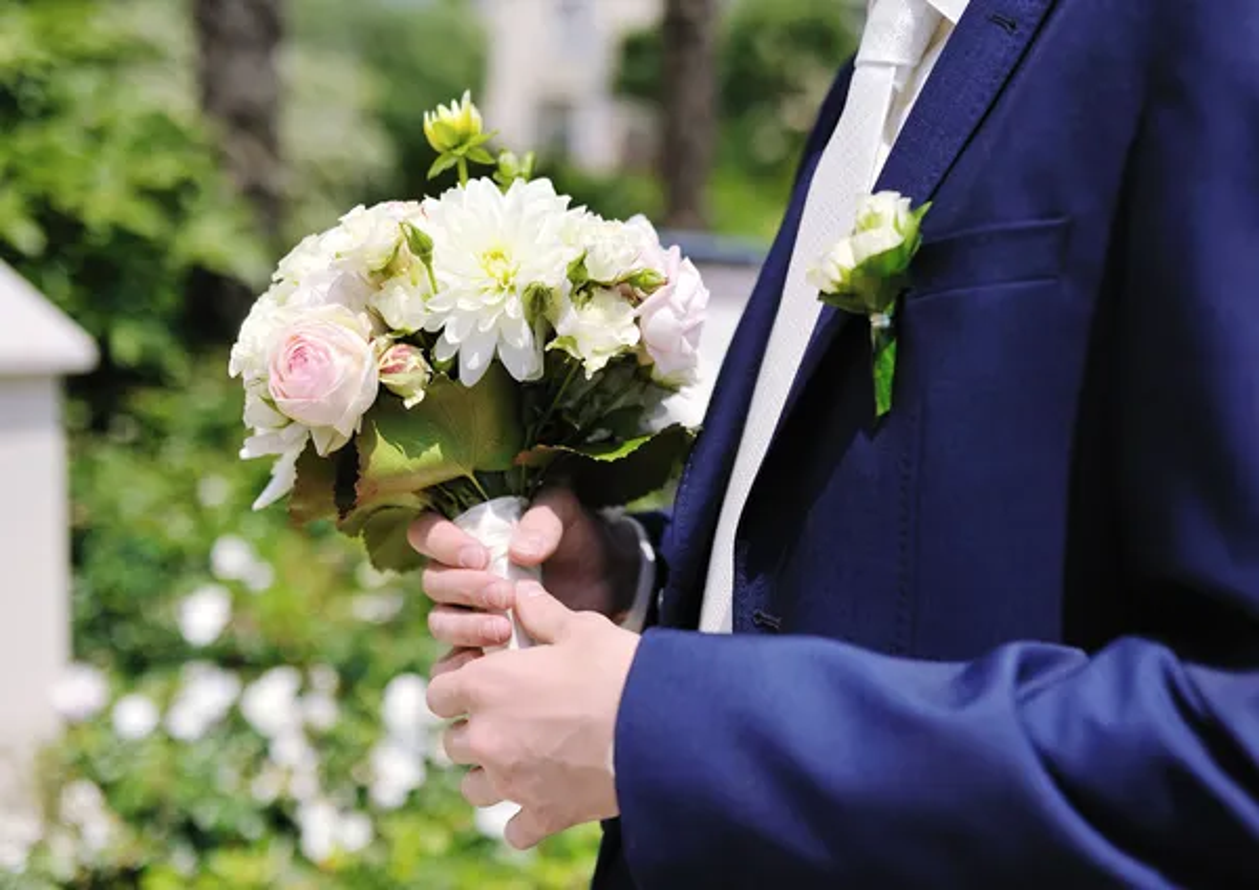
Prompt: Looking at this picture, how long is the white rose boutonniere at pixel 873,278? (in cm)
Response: It's about 9.0 centimetres long.

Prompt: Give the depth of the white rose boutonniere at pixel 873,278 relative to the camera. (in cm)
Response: The camera is 86.8 centimetres from the white rose boutonniere at pixel 873,278.

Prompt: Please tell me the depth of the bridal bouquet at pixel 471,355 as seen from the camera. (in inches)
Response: Estimated at 40.5 inches.

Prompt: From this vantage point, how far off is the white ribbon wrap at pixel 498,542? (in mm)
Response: Somewhere near 1056 millimetres.

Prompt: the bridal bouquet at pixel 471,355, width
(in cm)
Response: 23.0 centimetres or so.

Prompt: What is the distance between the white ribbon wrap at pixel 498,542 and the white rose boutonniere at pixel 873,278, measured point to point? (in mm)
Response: My estimate is 277 millimetres.

